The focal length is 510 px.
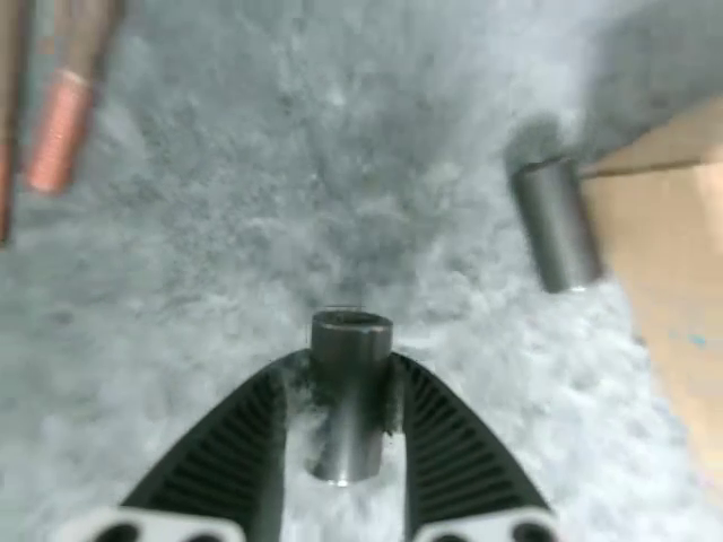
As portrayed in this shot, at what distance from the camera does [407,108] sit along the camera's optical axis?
14.0cm

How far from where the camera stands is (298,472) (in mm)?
153

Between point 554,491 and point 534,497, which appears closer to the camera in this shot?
point 534,497

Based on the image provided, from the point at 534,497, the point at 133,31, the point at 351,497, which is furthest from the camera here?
the point at 351,497

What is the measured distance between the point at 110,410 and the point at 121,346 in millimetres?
19

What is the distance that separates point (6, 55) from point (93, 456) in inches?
4.24

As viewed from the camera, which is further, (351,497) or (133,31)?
(351,497)

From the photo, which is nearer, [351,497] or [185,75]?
[185,75]

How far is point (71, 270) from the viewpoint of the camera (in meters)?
0.14

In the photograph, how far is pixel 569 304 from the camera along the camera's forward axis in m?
0.15

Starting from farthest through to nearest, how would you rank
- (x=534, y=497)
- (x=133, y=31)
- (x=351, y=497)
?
(x=351, y=497) → (x=133, y=31) → (x=534, y=497)

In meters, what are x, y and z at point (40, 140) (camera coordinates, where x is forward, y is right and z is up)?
(0.131, -0.086, 0.033)

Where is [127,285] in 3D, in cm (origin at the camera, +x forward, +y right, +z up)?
(14.0, -6.8, -0.4)

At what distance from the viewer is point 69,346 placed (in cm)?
14.1

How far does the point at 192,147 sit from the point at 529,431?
0.13 meters

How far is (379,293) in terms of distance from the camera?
5.82 inches

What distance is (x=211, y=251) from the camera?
14.1 centimetres

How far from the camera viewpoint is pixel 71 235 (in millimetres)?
137

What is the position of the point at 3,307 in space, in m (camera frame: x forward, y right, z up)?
(0.138, -0.100, -0.010)

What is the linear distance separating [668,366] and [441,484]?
9.9 cm

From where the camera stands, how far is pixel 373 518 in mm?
158

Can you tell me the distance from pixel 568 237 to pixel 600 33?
5.8cm

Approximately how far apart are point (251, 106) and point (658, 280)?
115mm
